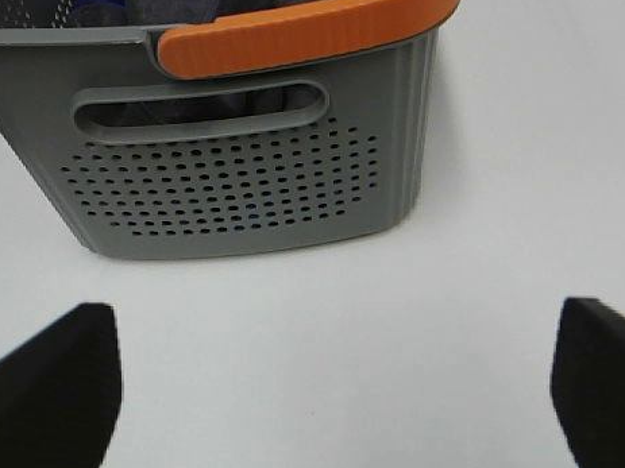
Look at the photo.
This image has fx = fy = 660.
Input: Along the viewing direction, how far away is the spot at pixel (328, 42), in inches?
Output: 11.4in
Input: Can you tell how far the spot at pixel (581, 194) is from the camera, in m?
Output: 0.446m
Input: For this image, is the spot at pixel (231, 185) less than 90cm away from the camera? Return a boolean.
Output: True
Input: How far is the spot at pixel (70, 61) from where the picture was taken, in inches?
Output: 11.6in
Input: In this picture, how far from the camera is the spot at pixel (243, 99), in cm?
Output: 33.5cm
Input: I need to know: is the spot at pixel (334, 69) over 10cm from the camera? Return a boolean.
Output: True
